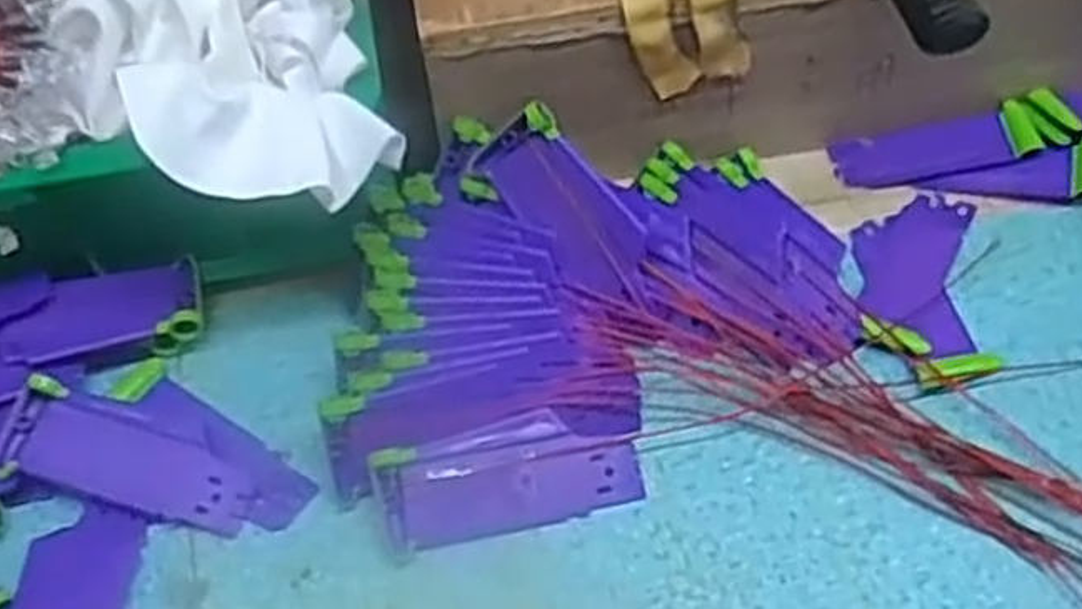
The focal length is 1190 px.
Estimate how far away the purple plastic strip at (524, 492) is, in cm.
40.7
